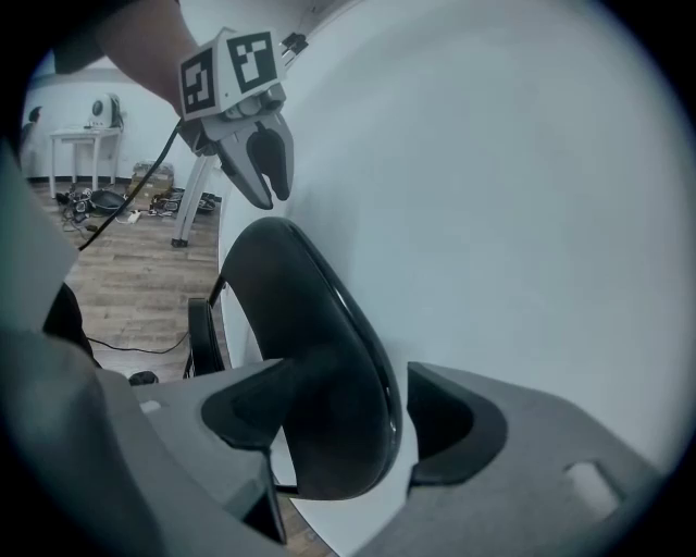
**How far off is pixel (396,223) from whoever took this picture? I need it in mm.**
~135 mm

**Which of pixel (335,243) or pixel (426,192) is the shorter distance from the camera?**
Pixel (426,192)

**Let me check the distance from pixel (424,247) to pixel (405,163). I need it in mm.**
~86 mm

